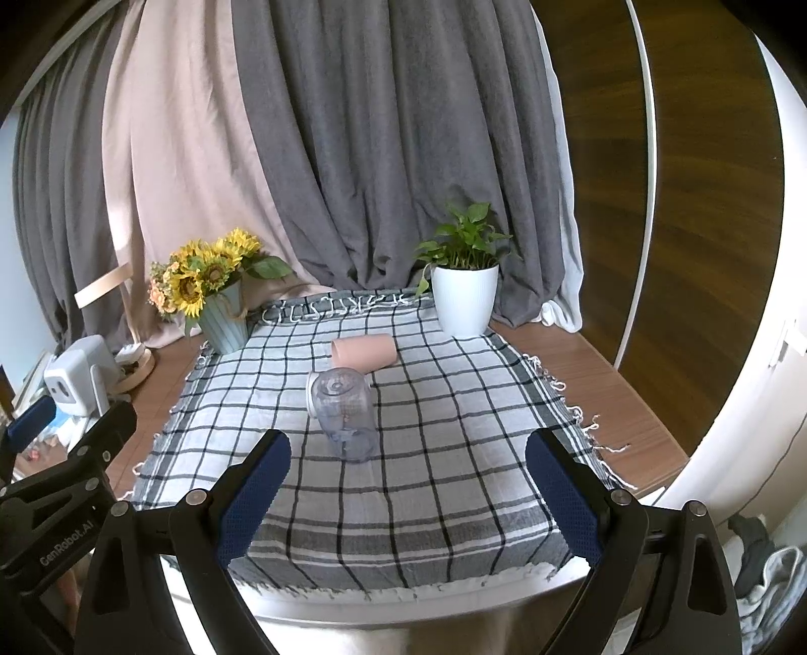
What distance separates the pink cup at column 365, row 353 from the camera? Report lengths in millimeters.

542mm.

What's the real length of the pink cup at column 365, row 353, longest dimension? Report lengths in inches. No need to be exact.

5in.

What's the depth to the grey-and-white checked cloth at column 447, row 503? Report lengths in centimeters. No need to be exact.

34cm.

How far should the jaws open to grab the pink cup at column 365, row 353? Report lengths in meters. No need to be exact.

0.07m.

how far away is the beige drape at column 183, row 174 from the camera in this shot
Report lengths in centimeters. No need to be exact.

53cm.

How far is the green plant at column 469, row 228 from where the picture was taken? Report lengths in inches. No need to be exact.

21in.

